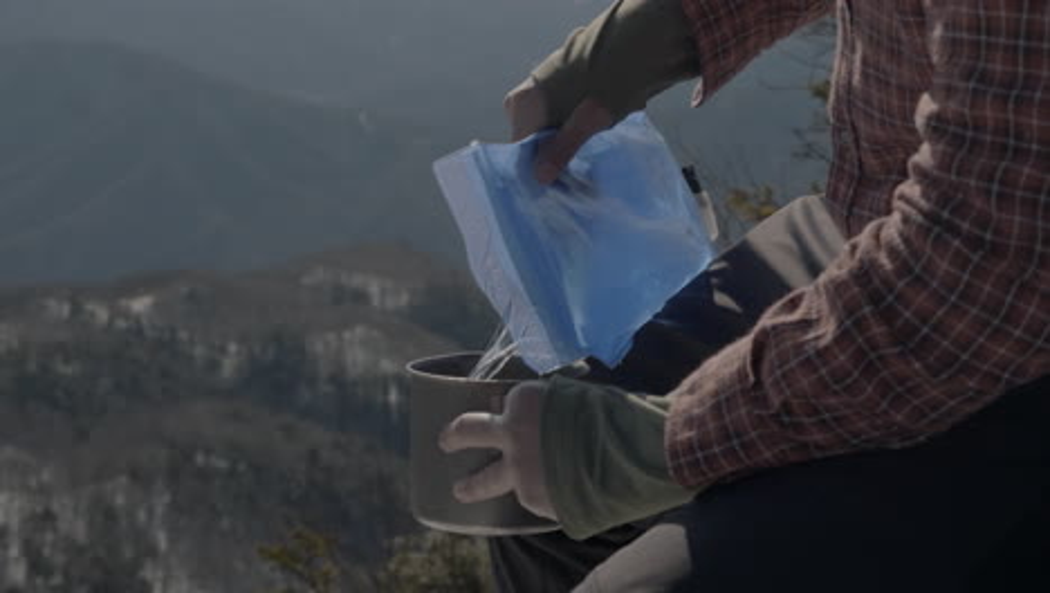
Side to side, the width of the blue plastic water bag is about nineteen centimetres.
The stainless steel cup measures twelve centimetres across.
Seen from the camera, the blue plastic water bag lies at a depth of one hundred fifty-eight centimetres.
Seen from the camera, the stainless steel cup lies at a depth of one hundred forty-one centimetres.
